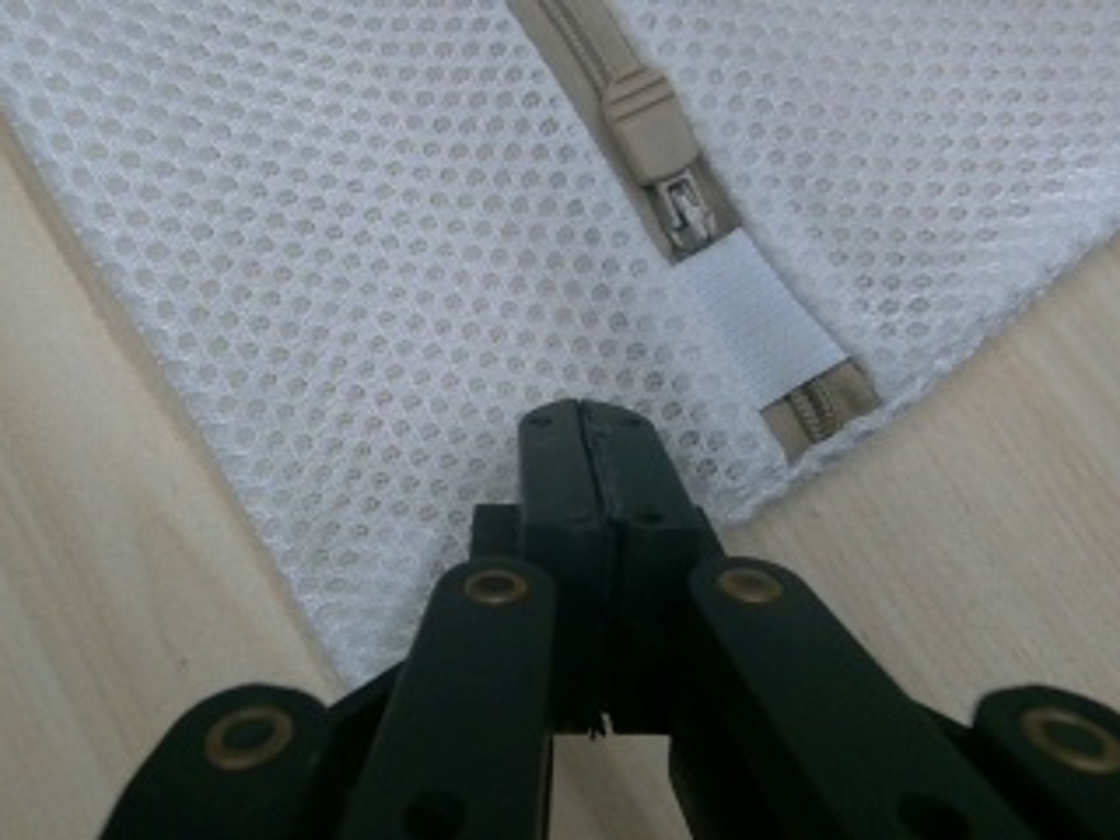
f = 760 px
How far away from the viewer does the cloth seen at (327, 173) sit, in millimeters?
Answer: 119 mm from the camera.
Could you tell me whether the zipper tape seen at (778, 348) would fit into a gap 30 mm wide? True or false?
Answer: True.
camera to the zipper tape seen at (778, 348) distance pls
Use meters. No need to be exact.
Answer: I'd estimate 0.11 m.
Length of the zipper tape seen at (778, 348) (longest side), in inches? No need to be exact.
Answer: Maybe 1 in.
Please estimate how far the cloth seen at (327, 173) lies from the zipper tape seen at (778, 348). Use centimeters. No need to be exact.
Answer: About 7 cm, straight-line.
